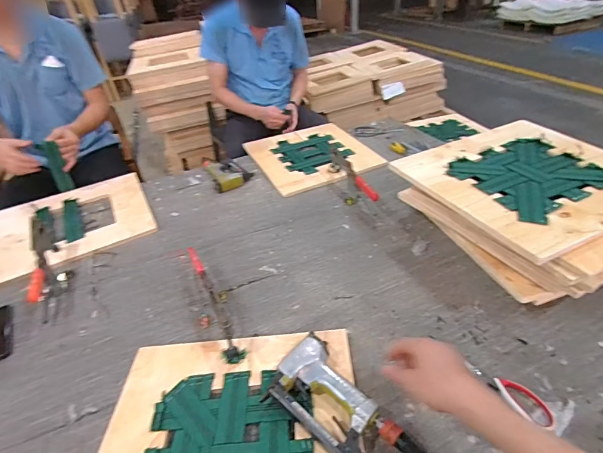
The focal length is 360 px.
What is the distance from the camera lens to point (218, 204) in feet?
3.690

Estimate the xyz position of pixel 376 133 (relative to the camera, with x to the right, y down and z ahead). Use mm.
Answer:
(305, -378, 1443)

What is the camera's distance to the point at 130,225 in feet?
3.454

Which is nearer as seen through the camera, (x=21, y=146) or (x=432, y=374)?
(x=432, y=374)

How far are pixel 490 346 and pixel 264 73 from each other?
1.392 metres

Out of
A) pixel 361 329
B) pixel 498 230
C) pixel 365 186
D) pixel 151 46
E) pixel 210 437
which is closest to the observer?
pixel 210 437

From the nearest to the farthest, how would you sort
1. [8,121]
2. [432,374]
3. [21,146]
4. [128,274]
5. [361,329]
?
[432,374] → [361,329] → [128,274] → [21,146] → [8,121]

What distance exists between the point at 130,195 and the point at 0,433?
74.1 cm

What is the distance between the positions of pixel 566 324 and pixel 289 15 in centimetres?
148.1

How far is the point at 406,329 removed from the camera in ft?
2.289

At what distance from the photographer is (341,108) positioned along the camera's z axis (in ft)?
7.605

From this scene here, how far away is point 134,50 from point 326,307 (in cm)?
207.8

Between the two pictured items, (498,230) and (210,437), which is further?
(498,230)

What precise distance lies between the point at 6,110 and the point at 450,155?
1.491 metres

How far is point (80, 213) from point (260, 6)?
961mm

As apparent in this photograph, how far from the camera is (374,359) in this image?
65.8cm

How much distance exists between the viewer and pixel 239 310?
77.1cm

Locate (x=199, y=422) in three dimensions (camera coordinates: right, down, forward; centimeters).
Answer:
(-16.4, 31.6, 57.3)

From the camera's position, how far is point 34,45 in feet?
3.950

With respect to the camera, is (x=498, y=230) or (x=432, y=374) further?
(x=498, y=230)

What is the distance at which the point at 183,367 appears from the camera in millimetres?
654

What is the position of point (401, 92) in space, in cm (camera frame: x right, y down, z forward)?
(64.6, -86.1, 229.5)

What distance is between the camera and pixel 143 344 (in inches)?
28.58
